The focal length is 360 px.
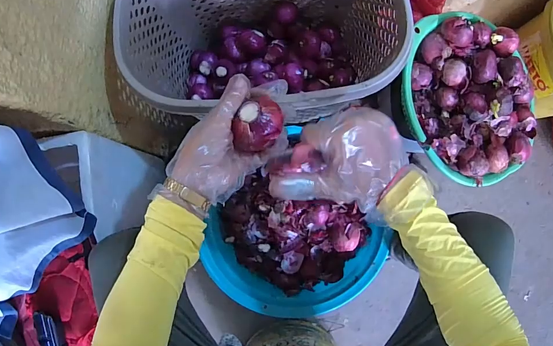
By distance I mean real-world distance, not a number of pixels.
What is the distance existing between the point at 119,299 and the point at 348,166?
26.2 cm

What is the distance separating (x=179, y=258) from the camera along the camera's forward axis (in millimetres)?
346

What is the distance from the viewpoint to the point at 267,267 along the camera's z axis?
0.778 meters

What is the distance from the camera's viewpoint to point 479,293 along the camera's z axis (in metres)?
0.300

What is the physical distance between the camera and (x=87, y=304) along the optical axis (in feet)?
1.406

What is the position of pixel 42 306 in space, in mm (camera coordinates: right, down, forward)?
(-351, 214, 435)

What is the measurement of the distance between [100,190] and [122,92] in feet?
0.693

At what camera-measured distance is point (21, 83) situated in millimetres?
326

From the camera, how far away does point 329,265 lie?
74.5 centimetres

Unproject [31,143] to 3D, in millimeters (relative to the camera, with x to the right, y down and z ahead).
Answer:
(-291, -31, 353)

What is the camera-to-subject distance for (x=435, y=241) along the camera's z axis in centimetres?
33.3

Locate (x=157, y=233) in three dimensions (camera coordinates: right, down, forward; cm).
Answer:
(-11.5, 6.0, 33.5)

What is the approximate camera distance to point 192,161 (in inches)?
13.44

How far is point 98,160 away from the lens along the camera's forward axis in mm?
506

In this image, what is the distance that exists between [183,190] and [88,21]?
34.3 cm

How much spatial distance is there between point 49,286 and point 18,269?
4.95 inches

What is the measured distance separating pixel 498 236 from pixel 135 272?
41.3 cm
